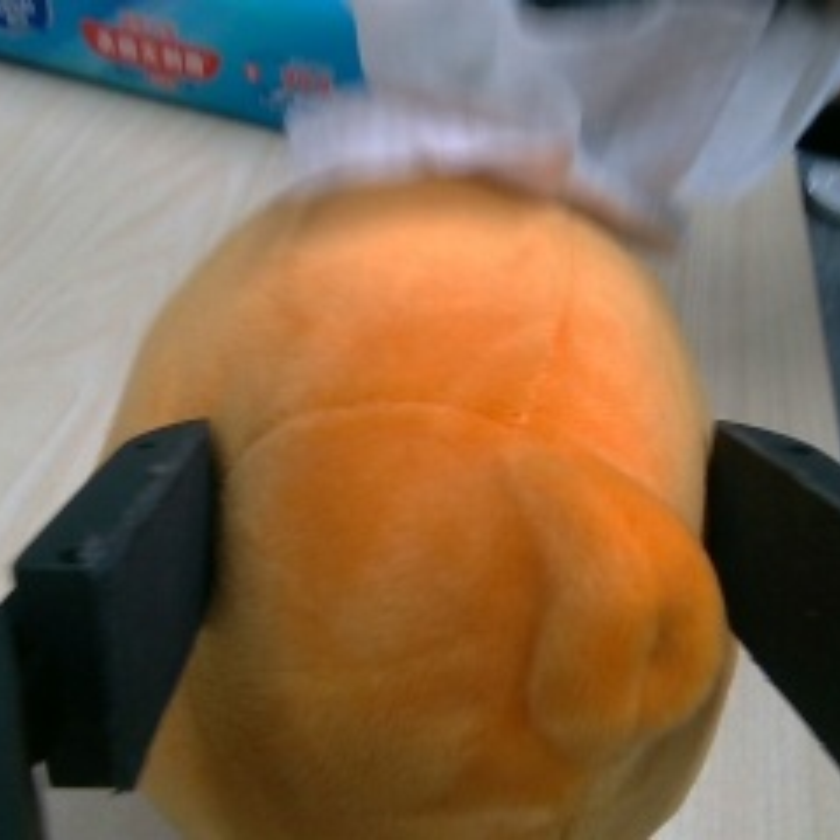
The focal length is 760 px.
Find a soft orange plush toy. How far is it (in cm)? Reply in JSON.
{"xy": [456, 680], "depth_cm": 7.6}
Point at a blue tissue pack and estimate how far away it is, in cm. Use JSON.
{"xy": [229, 57], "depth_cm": 29.9}
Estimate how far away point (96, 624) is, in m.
0.064
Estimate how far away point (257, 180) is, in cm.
29.7
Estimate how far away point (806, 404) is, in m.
0.251
